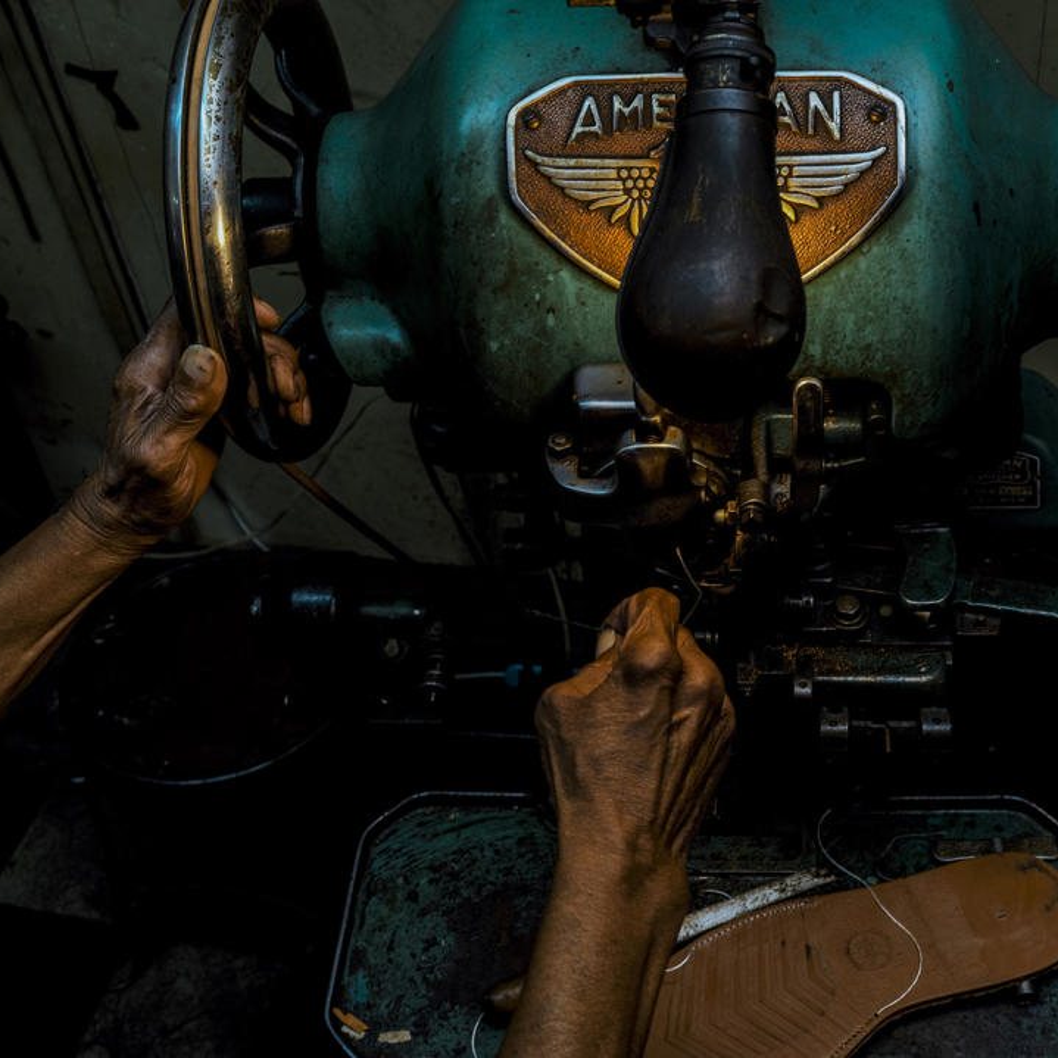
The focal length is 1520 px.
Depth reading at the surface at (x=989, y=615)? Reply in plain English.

Approximately 0.903 m.

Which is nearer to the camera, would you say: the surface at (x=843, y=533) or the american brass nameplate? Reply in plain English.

the american brass nameplate

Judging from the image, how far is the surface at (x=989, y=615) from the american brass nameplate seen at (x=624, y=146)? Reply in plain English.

My estimate is 0.345 m.

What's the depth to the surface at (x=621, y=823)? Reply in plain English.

It's 0.759 m away.

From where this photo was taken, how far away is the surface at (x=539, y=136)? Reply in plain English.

That's 0.808 m.

